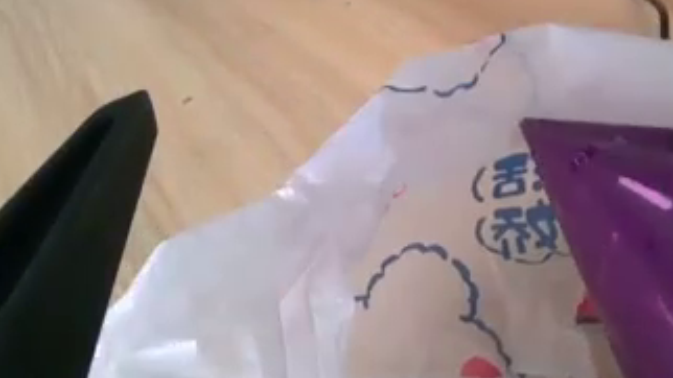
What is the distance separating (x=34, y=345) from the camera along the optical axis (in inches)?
3.16

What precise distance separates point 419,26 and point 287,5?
0.390ft

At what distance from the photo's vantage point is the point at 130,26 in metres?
0.571

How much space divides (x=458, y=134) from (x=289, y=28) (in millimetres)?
336

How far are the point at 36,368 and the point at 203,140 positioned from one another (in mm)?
371

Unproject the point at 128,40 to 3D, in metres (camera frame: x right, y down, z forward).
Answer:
(-0.167, -0.120, 0.555)

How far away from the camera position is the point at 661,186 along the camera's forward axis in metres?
0.181

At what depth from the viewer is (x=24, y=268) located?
0.087m

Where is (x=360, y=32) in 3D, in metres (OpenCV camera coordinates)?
(0.018, -0.113, 0.486)

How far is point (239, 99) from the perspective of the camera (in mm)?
468

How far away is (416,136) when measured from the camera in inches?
7.69

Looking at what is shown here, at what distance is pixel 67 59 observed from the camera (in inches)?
21.97

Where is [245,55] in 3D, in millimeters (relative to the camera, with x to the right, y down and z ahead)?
(-66, -99, 502)

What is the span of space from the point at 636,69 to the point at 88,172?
0.572ft

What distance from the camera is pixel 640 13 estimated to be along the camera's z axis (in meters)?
0.427

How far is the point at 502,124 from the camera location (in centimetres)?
20.8

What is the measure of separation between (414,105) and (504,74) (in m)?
0.034
